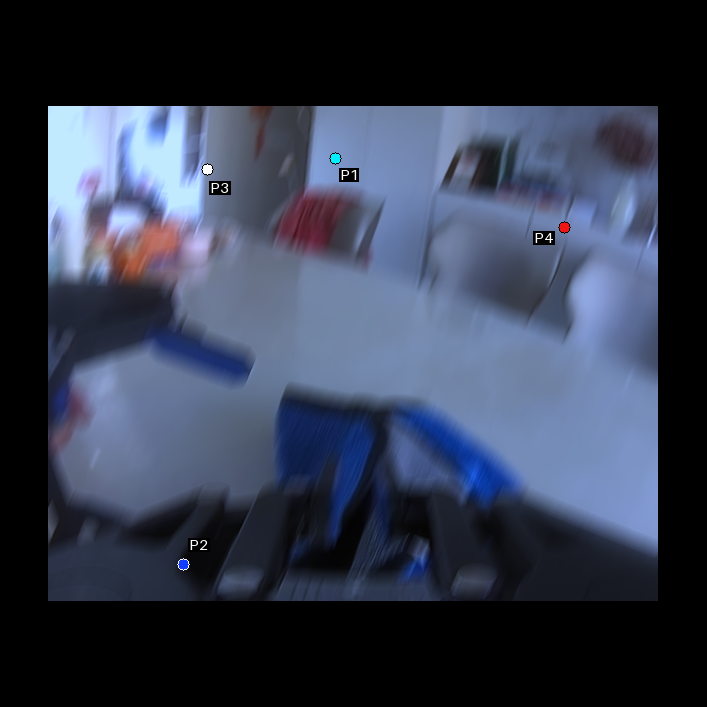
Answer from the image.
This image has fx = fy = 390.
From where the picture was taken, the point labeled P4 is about 115 centimeters away.
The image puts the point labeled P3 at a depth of 269 centimeters.
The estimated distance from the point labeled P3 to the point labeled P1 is 150 centimeters.
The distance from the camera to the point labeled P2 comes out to 6 centimeters.
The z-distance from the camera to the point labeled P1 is 174 centimeters.
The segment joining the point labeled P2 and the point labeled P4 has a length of 140 centimeters.
